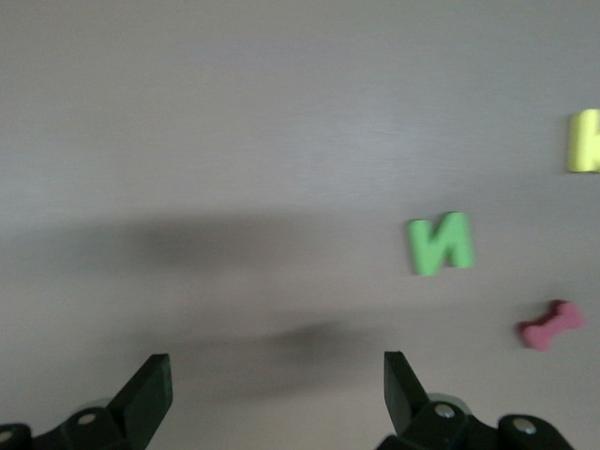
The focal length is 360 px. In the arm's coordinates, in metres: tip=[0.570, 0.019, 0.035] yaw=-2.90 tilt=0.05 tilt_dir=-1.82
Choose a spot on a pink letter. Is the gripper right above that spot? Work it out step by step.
Pink letter: pixel (551, 327)
Going straight down, the gripper lands at: (280, 327)
Offset right in the picture ~ 0.154 m
Offset up in the picture ~ -0.002 m
Picture right, in the arm's axes = (cos(yaw), sin(yaw)) = (cos(-2.90), sin(-2.90)) = (-0.971, -0.239)
Picture up, in the arm's axes = (-sin(yaw), cos(yaw)) = (0.239, -0.971)
Move = offset right * picture right + offset up * picture up = 0.154 * (-0.971, -0.239) + (-0.002) * (0.239, -0.971) = (-0.150, -0.035) m
Goal = tip + move = (0.570, 0.019) + (-0.150, -0.035) = (0.420, -0.016) m
Distance to move = sqrt((-0.150)**2 + (-0.035)**2) = 0.154 m
Lined up (within 0.02 m)? 0.154 >= 0.02, so no
